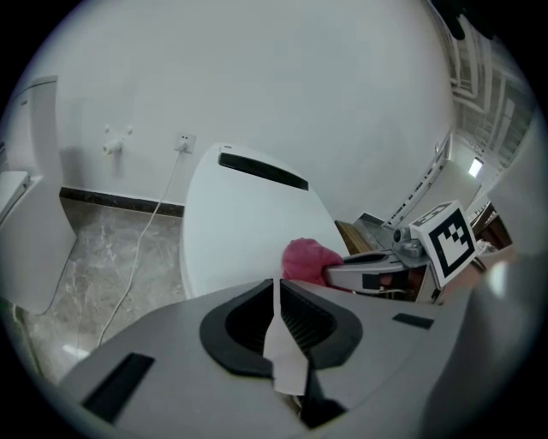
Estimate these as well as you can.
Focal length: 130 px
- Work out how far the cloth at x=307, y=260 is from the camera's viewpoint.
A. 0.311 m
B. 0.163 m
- B
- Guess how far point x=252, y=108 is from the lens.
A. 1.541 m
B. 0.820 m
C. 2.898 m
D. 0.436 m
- D
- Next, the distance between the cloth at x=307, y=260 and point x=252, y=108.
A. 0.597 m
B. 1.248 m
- A
